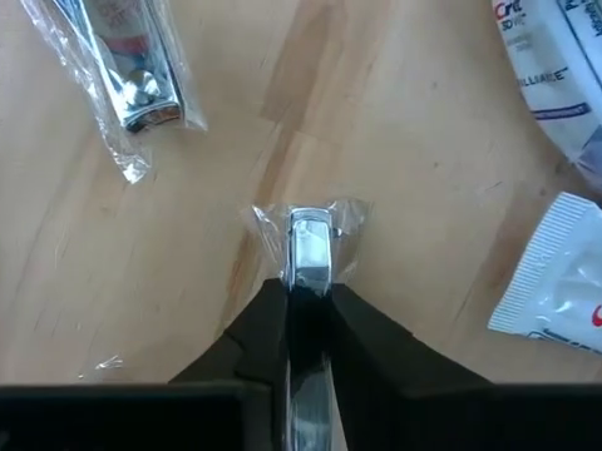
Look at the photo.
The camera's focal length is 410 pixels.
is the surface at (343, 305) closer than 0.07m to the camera no
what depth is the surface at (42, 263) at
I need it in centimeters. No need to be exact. Depth: 11cm.
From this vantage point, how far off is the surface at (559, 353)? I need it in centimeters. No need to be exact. Close to 12cm.
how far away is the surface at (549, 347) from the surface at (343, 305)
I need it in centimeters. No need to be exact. Roughly 7cm.
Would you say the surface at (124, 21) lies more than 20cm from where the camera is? no
